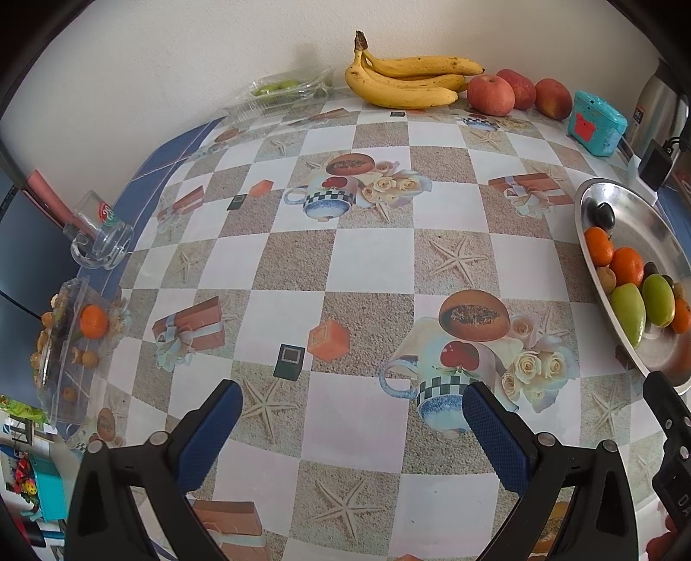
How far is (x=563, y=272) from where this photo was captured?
169 millimetres

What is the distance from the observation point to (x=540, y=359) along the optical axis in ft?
0.488

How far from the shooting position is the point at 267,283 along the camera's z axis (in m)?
0.215

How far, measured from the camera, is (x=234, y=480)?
0.150 m

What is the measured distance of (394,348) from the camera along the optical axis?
0.567 ft

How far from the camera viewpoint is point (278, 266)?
220mm

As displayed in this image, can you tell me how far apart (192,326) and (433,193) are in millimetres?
253

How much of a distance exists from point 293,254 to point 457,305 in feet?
0.457

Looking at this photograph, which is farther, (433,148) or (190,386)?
(433,148)

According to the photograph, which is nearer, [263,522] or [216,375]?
[263,522]

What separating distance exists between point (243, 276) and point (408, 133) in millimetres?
249

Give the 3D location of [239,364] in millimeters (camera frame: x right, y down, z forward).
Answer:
(-84, 46, 188)

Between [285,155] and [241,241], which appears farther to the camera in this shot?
[285,155]

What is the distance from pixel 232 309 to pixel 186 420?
149mm

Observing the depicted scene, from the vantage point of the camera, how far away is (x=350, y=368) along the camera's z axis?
0.564 ft

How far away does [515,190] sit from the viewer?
0.209 metres

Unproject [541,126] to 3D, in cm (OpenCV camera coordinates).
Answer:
(29.0, -27.0, 25.4)
